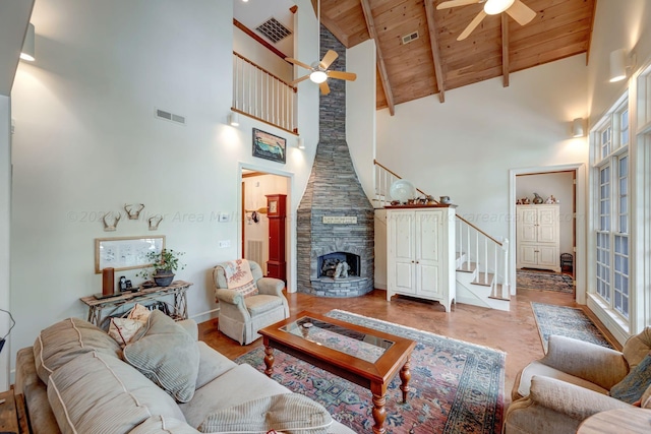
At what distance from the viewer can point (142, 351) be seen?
1308mm

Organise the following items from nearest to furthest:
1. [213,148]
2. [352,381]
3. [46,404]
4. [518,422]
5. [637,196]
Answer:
[46,404] → [518,422] → [352,381] → [637,196] → [213,148]

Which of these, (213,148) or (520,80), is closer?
(213,148)

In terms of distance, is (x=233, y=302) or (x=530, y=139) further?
(x=530, y=139)

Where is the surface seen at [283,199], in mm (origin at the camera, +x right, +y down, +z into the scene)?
(-869, -356, 5379)

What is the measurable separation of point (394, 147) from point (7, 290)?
21.0ft

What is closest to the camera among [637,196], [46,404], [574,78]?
[46,404]

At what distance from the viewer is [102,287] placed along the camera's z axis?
109 inches

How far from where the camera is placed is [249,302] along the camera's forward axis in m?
3.22

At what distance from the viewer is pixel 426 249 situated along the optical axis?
4.34 meters

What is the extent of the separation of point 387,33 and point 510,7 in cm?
303

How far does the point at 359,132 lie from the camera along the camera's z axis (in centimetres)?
555

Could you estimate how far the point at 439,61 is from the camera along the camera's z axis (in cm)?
529

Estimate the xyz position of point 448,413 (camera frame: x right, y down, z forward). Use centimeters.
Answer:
(91, 146, 195)

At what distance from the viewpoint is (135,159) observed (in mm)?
3023

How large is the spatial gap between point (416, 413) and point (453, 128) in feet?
17.7

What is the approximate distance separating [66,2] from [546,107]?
6926 mm

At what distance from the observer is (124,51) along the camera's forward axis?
2.95m

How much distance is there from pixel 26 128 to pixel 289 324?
117 inches

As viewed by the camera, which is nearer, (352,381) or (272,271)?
(352,381)

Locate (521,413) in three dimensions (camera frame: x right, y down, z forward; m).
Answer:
(1.05, 1.05, 1.40)

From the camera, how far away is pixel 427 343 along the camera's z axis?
10.1 feet

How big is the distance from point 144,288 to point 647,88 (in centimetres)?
554
